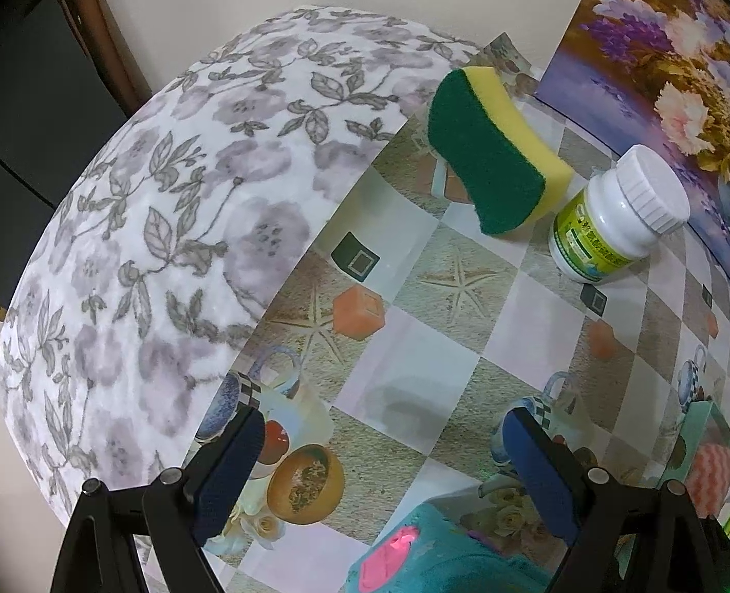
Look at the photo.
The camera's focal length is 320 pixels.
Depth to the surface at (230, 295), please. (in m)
0.191
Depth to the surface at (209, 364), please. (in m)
0.177
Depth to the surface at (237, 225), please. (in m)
0.206
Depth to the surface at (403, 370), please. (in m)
0.176
